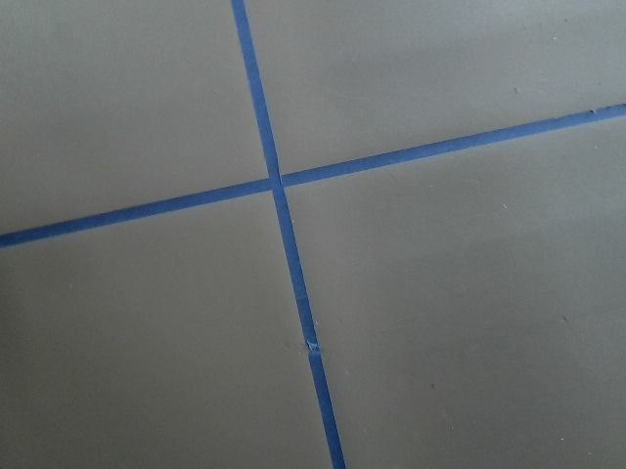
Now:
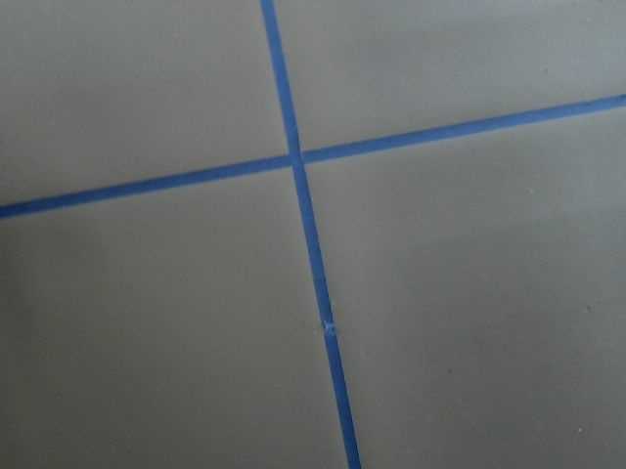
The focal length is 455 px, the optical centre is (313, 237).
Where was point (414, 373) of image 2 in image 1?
[398, 389]
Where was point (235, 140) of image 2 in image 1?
[215, 166]
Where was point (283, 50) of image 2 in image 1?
[260, 77]
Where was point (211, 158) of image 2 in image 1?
[193, 184]
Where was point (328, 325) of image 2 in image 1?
[312, 345]
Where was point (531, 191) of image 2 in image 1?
[505, 206]
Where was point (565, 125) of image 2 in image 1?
[536, 142]
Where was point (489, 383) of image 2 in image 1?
[472, 396]
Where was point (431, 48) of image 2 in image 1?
[404, 71]
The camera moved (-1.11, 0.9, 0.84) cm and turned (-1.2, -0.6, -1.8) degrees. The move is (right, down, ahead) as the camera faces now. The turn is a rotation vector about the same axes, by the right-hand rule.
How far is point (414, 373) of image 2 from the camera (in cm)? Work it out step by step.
In image 1: (398, 389)
Lens distortion: small
Corrected for the turn = (398, 389) rotated by (1.2, 0.6, 1.8) degrees = (398, 381)
Disparity in x = 398 - 414 = -16 px
Pixels from centre = 398 - 313 = 85 px
Depth = (focal length * move right - pixels from centre * move ahead) / disparity = (455 * (-1.11) - 85 * 0.84) / (-16) = (-505.05 - 71.4) / (-16) = -576.45 / (-16) = 36.0 cm
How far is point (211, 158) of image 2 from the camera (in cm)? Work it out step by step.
In image 1: (193, 184)
Lens distortion: small
Corrected for the turn = (193, 184) rotated by (1.2, 0.6, 1.8) degrees = (200, 171)
Disparity in y = 171 - 158 = 13 px
Pixels from centre = 171 - 237 = -66 px
Depth = (focal length * move down - pixels from centre * move ahead) / disparity = (455 * 0.9 - (-66) * 0.84) / 13 = (409.5 - (-55.44)) / 13 = 464.94 / 13 = 35.8 cm
